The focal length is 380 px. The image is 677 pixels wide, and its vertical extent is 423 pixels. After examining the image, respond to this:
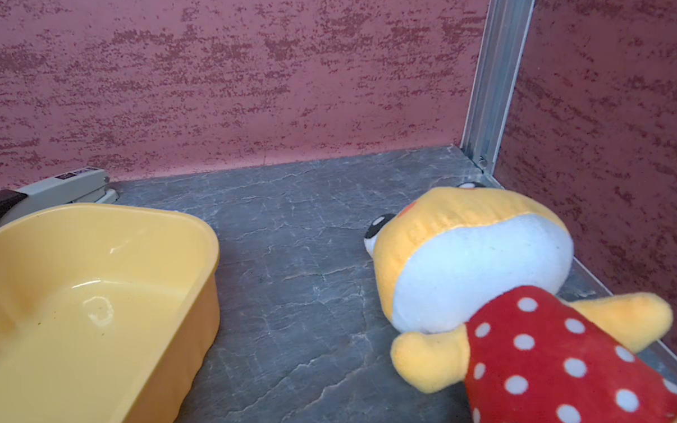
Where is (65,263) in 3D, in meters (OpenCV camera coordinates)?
(-0.207, 0.037, 0.267)

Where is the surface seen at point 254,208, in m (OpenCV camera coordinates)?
(-0.086, -0.003, 0.374)

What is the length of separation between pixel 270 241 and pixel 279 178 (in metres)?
0.108

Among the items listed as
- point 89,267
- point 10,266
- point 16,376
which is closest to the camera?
point 16,376

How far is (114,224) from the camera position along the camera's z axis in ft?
0.854

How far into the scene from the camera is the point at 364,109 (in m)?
0.474

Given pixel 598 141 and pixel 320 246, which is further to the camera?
pixel 598 141

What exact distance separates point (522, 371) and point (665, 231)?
0.726ft

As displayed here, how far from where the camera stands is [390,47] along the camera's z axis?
17.49 inches

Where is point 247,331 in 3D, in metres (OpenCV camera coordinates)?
(-0.064, 0.078, 0.253)

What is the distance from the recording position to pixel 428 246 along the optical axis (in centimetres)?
21.1

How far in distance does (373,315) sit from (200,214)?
20.0cm

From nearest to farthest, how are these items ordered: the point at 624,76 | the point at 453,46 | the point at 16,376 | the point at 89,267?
the point at 16,376 < the point at 89,267 < the point at 624,76 < the point at 453,46

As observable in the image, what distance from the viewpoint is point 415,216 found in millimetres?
228

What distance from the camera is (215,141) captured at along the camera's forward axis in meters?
0.454

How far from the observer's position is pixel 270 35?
408 mm

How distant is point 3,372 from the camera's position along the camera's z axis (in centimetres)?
21.5

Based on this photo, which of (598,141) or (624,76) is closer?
(624,76)

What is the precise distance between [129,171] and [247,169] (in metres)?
0.152

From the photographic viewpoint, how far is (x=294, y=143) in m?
0.478

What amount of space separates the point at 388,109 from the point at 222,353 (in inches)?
13.54

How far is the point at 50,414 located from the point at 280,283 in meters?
0.163

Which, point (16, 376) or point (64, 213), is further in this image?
point (64, 213)
